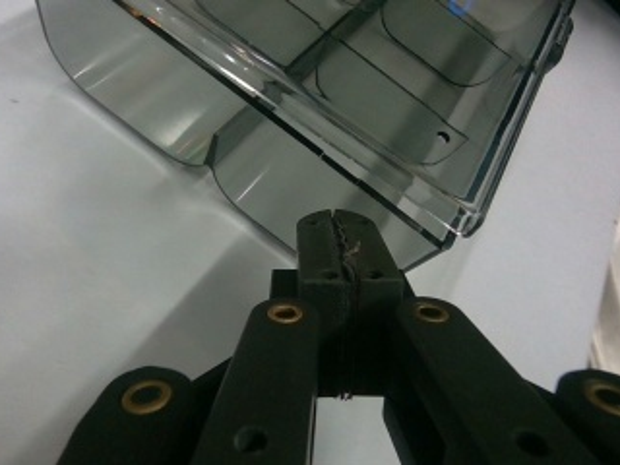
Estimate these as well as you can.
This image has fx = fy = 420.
From the viewpoint of this photo, the box wall seen at (347, 88) is 172 mm away.
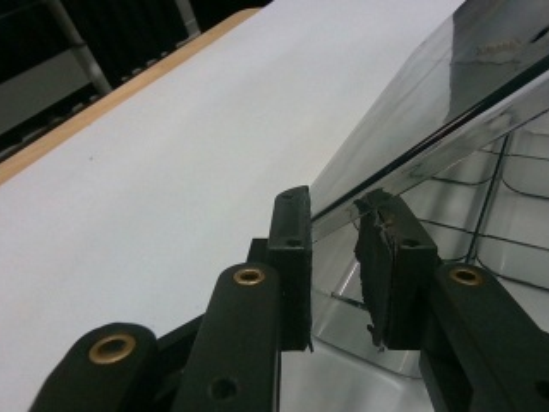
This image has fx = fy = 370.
From the viewpoint of this photo, point (189, 254) is 223 mm away.
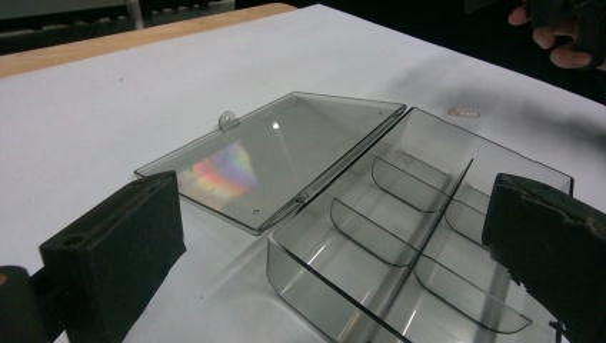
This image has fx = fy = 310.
From the viewpoint of this photo, the open lid seen at (272, 153) is 259 mm away.
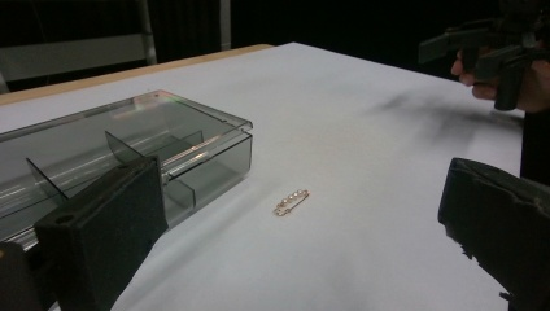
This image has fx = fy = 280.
From the viewpoint of this photo, the pin seen at (292, 202) is 231 mm away.
